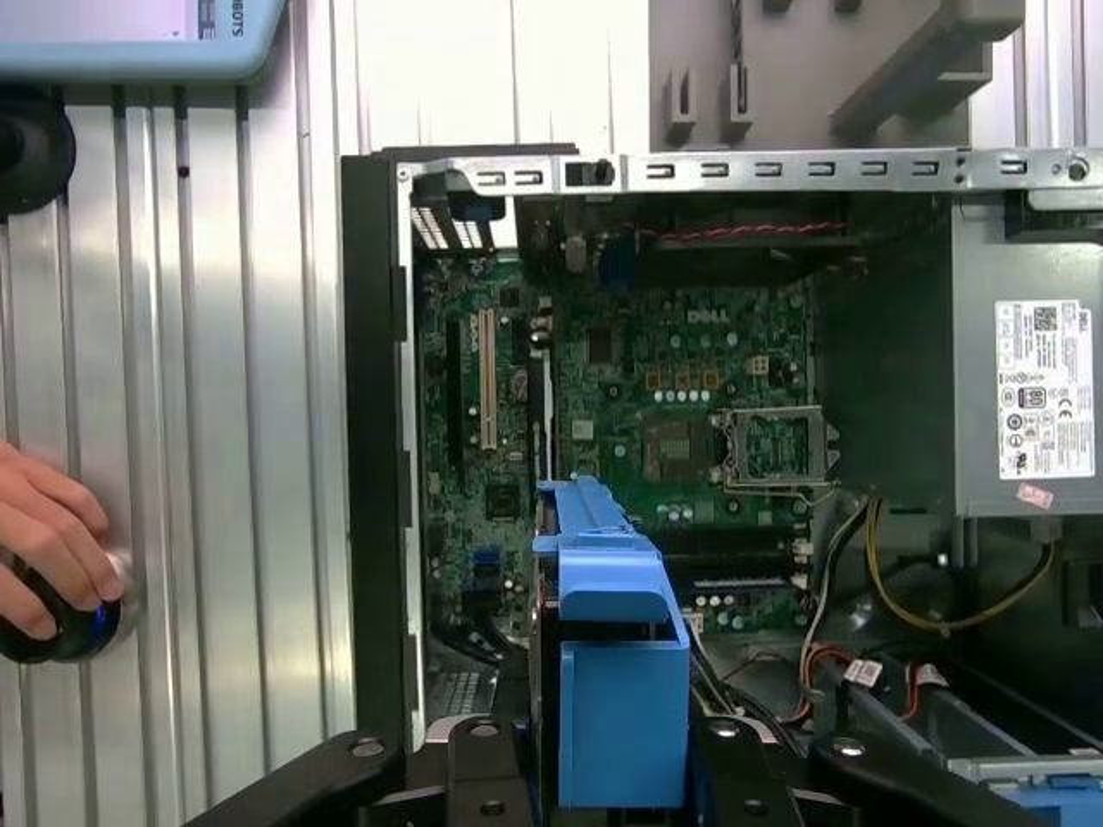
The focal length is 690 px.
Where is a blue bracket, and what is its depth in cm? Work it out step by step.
Position in the image: (623, 684)
Edge pixels: (560, 649), (686, 636)
Size in pixels = sqrt((686 - 560)^2 + (649 - 636)^2) = 127 px
Real size: about 2.1 cm
Depth = focal length * real size / size in pixels = 690 * 2.1 / 127 = 11.4 cm
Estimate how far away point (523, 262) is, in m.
0.430
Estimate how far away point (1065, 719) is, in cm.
34.4
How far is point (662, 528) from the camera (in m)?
0.433
